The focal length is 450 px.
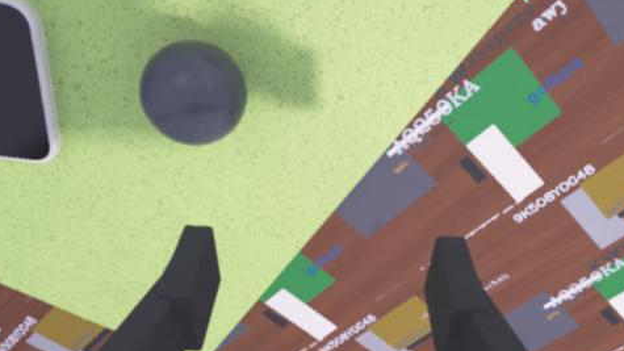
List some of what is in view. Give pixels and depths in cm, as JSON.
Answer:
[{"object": "ball", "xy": [193, 92], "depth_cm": 16.7}]

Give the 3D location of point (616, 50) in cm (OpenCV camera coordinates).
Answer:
(13.8, -5.6, 20.1)

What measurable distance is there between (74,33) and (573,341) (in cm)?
33.8

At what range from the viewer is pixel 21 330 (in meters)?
0.291

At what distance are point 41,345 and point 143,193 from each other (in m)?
0.148

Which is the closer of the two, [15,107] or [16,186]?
[15,107]

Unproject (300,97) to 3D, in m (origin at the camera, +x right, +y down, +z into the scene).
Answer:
(-0.005, -0.036, 0.210)

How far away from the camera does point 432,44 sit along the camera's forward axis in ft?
0.648

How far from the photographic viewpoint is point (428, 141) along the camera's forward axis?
0.734 feet

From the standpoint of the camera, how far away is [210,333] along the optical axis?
0.287m

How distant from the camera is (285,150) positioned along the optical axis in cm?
22.4

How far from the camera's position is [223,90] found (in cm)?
17.2

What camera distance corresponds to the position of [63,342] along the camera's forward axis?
11.65 inches

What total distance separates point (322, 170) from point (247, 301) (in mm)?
101

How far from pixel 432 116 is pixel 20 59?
18.4cm

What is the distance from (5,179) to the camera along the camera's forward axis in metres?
0.233
